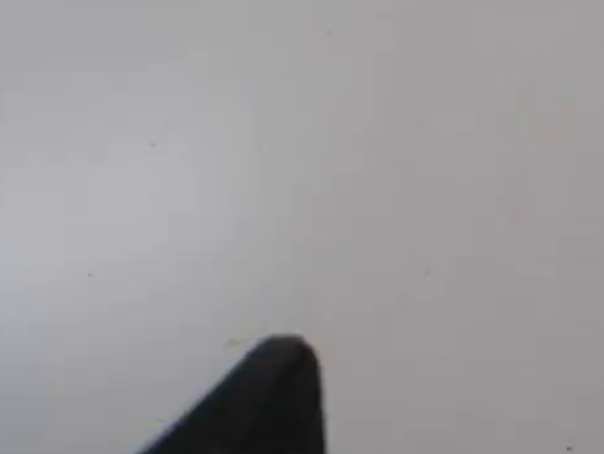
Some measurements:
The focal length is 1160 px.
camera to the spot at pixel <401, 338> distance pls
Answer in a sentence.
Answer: The scene depth at the spot at pixel <401, 338> is 31.9 centimeters.
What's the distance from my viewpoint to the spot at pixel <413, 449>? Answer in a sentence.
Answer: From where the picture was taken, the spot at pixel <413, 449> is about 31.1 centimeters away.
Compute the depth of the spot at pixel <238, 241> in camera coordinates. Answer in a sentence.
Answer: The camera is separated from the spot at pixel <238, 241> by 34.3 centimeters.
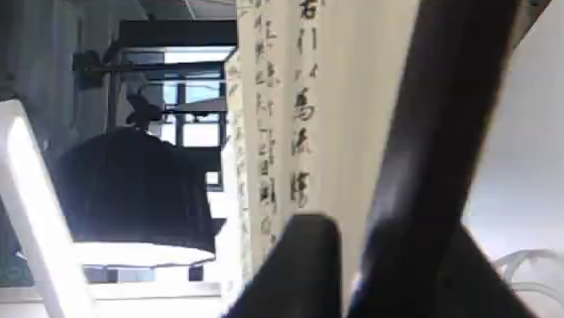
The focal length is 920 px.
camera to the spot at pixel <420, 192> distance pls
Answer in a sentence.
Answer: The scene depth at the spot at pixel <420, 192> is 8.8 centimeters.
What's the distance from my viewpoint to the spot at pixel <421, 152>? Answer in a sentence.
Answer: From where the picture was taken, the spot at pixel <421, 152> is about 8.6 centimeters away.
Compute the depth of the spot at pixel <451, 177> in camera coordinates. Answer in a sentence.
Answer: The camera is separated from the spot at pixel <451, 177> by 8.7 centimeters.
